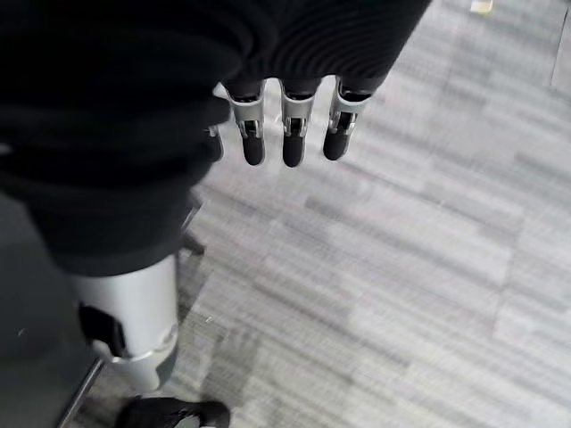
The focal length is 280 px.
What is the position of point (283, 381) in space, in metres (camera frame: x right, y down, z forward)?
(0.025, 0.285, 0.521)

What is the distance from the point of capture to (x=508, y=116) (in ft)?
2.418

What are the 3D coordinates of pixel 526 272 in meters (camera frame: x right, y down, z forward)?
(0.561, 0.097, 0.606)

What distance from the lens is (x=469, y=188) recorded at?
26.22 inches

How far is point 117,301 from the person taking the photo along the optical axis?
75 mm

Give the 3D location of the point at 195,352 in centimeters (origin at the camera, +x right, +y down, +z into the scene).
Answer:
(-14.1, 23.9, 53.8)

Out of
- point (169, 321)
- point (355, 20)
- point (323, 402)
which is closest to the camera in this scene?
point (355, 20)

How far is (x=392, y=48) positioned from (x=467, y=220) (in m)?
0.700

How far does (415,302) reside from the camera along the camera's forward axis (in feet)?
1.886

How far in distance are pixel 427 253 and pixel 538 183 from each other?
0.360 metres

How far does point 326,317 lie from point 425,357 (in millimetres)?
200

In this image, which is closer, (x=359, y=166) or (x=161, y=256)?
(x=161, y=256)

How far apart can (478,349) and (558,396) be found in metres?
0.182

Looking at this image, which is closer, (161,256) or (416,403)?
(161,256)

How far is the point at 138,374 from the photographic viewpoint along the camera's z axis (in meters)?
0.095

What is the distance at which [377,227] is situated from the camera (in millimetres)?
627

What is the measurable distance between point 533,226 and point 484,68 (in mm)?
473

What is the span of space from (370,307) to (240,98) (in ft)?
1.754

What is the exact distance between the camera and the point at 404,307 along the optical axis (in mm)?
571

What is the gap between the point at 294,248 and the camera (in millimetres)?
608

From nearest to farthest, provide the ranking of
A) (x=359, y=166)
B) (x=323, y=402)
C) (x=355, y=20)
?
1. (x=355, y=20)
2. (x=323, y=402)
3. (x=359, y=166)

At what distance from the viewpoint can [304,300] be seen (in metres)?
0.570
